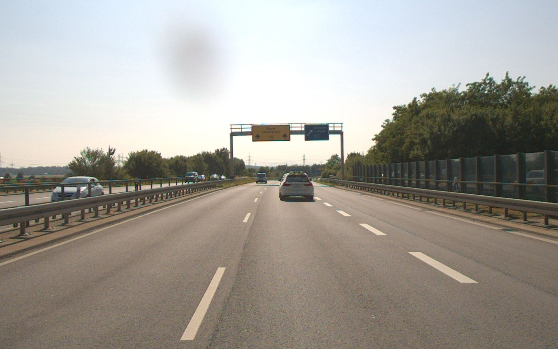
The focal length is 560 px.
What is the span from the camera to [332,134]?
76617 mm

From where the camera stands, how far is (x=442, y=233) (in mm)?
14249

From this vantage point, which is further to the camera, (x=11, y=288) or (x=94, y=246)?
(x=94, y=246)

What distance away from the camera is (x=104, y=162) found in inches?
3090

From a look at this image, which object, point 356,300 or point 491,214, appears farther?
point 491,214

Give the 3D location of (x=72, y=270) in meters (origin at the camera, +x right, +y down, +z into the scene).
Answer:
(-3.28, 1.45, 8.92)

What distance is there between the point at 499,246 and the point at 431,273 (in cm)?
388

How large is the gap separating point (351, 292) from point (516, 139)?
54.7 metres

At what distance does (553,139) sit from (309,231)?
161 ft

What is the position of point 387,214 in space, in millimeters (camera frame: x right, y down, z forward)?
(4129, 1445, 21067)

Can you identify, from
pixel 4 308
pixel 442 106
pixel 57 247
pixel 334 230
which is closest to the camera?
pixel 4 308

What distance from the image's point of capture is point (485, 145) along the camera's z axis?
5566 cm

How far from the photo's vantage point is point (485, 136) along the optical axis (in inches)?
2198

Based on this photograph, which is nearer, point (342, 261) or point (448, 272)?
point (448, 272)

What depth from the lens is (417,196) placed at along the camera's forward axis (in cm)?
3207

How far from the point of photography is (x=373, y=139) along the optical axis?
78327 millimetres

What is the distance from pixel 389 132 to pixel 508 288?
71.7 metres

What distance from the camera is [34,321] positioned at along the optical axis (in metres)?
5.85

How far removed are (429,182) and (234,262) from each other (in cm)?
2364

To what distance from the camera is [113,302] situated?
6.75 m

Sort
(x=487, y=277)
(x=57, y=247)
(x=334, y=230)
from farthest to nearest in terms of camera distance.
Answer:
(x=334, y=230), (x=57, y=247), (x=487, y=277)

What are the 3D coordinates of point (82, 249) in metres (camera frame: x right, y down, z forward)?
(-3.88, 1.42, 11.11)

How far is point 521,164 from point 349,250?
36.0 ft
